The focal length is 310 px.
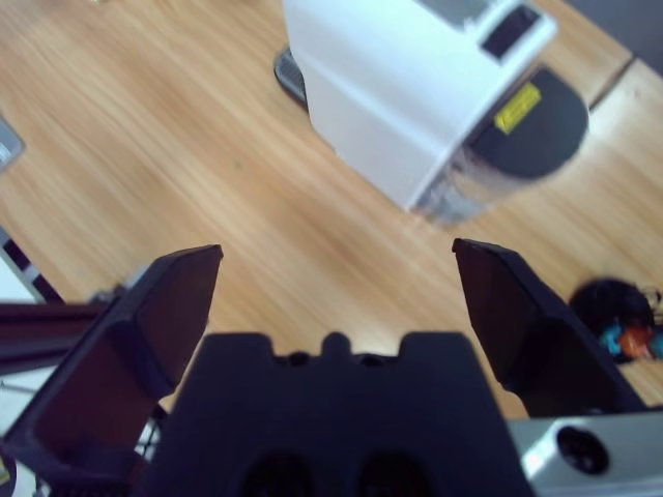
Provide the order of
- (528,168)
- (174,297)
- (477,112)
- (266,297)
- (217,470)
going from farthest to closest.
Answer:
1. (266,297)
2. (528,168)
3. (477,112)
4. (174,297)
5. (217,470)

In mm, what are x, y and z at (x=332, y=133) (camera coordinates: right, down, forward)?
(-9, -158, 376)

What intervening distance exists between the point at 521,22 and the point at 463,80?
4.7 cm

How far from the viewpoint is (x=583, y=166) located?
408mm

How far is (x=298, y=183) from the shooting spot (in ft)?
1.329

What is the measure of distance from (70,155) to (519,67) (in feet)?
1.723

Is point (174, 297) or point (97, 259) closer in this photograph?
point (174, 297)

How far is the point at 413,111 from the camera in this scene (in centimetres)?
24.2

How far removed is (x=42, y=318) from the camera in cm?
23.5

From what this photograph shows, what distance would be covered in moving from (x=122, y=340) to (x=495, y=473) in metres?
0.078

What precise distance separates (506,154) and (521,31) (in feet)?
0.256

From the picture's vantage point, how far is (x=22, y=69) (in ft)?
1.410

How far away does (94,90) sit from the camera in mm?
424

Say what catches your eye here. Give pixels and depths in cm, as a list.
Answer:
- white coffee machine (404,84): 23.1 cm

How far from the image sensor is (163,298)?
82 millimetres

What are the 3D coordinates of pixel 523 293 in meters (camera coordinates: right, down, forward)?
(0.047, 0.008, 0.079)

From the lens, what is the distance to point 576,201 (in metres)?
0.401

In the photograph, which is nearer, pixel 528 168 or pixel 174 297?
pixel 174 297
